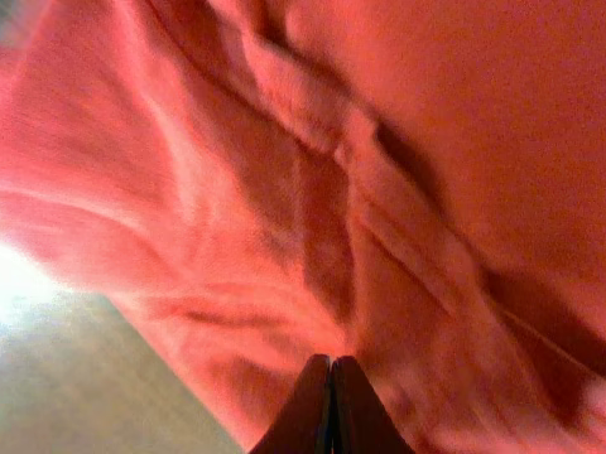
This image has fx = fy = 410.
### how far away is pixel 211,213 from the camera in this shot
[cm]
Roughly 11.3 centimeters from the viewpoint.

### how far away is pixel 1,313 from the camera in this shot
[cm]
Roughly 18.4 centimeters from the viewpoint.

### how far away is pixel 410,339 from the camera in this shot
[cm]
Roughly 9.7 centimeters from the viewpoint.

